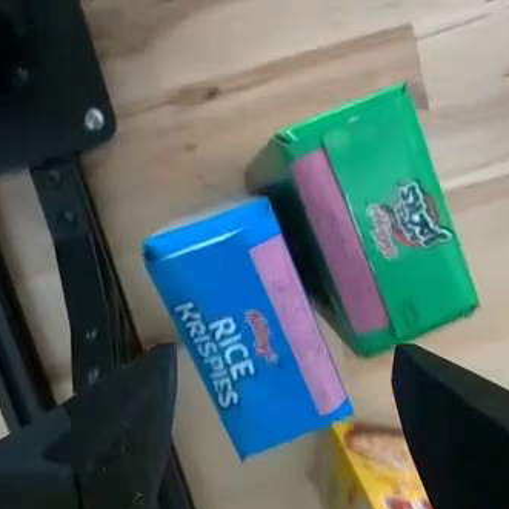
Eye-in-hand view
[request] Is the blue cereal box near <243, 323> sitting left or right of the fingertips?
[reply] From what I can see, left.
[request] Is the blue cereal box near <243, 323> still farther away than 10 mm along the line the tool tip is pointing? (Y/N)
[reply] Y
